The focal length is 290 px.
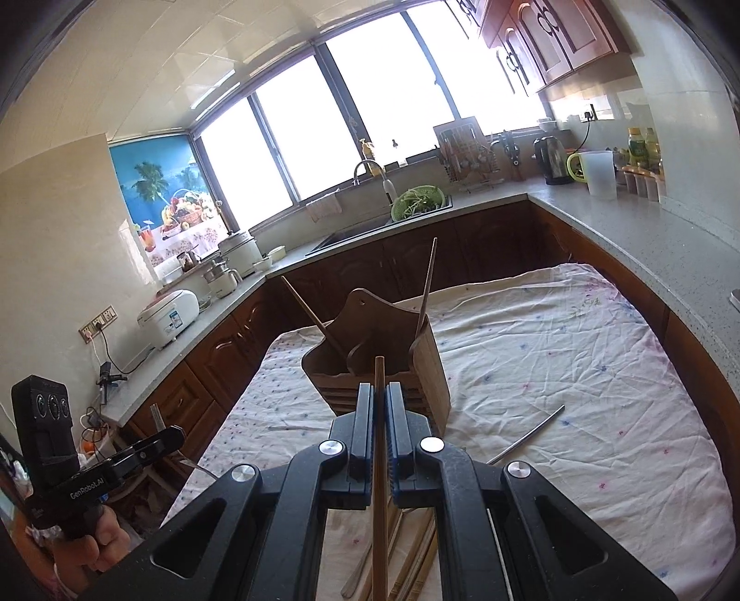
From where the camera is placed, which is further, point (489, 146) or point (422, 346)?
point (489, 146)

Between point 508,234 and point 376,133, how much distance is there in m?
1.175

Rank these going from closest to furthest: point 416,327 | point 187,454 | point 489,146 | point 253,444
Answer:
point 416,327 < point 253,444 < point 187,454 < point 489,146

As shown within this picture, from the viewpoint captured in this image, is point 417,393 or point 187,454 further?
point 187,454

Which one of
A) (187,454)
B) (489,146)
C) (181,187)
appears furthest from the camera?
(181,187)

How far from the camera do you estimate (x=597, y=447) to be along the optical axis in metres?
0.211

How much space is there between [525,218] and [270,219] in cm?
185.8

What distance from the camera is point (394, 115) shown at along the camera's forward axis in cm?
156.1

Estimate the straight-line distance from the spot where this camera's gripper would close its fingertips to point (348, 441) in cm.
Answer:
4.6

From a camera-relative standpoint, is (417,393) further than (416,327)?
No

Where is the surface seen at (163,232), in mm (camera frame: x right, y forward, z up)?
(-1509, 1542, 604)

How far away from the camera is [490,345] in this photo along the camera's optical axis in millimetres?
432

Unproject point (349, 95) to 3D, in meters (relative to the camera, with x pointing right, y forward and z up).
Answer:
(-0.181, 1.529, 1.538)

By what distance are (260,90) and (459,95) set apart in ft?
4.972

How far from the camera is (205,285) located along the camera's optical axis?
1.650 metres

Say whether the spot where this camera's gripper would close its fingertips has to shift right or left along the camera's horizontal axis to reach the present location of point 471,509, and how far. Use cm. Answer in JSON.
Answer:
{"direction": "right", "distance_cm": 2.1}

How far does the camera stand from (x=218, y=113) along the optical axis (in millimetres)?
1662

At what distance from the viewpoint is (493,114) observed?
4.558 ft

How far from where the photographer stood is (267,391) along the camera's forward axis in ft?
1.869

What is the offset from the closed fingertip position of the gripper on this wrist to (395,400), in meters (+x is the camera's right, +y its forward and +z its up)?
(0.006, -0.023, 0.004)

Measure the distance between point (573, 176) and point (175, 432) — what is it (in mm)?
1150

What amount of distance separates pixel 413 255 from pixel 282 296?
792 mm

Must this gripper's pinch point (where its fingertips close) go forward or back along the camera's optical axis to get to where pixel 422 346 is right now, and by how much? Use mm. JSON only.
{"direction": "forward", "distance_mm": 159}

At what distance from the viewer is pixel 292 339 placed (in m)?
0.726

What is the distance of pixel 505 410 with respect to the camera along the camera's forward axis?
318mm

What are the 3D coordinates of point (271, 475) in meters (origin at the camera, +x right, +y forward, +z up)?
(-0.029, 0.067, -0.044)

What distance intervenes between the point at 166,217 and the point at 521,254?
7.458 feet
